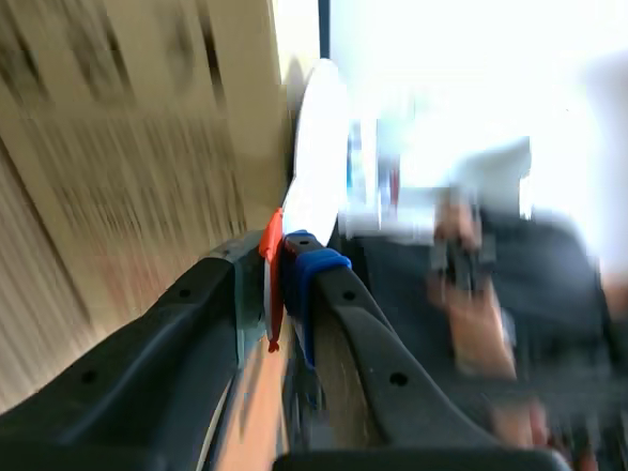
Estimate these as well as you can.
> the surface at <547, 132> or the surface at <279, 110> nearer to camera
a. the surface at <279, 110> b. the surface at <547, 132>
a
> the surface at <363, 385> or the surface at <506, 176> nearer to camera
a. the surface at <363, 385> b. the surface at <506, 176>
a
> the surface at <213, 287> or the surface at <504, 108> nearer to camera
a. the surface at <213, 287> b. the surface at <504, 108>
a
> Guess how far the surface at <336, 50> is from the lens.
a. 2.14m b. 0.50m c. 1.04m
a
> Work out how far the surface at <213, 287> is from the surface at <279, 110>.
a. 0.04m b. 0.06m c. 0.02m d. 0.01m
b
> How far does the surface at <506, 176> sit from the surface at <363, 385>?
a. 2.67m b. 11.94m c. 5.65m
a
